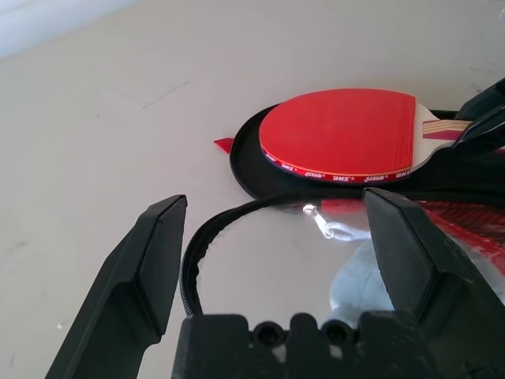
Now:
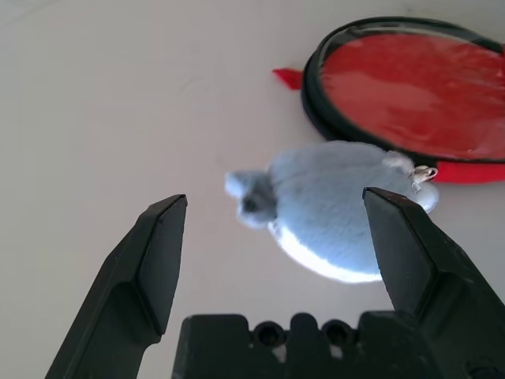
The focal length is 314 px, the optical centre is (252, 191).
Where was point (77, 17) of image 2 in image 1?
[173, 120]
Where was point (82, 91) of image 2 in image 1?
[174, 179]
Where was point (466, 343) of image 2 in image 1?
on the gripper
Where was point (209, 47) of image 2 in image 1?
hidden
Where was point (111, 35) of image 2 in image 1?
[198, 133]
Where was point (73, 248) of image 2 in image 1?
hidden
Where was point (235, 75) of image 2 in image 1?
hidden
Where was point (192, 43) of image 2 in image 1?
hidden
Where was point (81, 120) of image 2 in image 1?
hidden
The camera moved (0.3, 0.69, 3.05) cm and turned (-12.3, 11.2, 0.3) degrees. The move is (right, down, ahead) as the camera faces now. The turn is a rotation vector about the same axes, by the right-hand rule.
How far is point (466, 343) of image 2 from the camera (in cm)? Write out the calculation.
Same point in image 1: it moves with the camera, so can't triangulate
Depth: about 6.8 cm
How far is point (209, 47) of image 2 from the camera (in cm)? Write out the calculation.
Same point in image 1: hidden, so can't triangulate
Depth: about 31.5 cm
